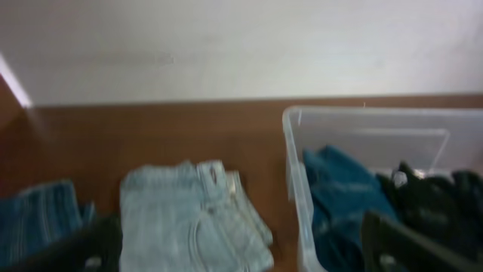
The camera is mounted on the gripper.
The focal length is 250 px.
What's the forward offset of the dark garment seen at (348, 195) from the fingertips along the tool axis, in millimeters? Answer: 208
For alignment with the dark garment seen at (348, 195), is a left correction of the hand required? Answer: No.
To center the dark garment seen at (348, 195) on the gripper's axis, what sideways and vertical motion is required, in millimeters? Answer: right 153; down 158
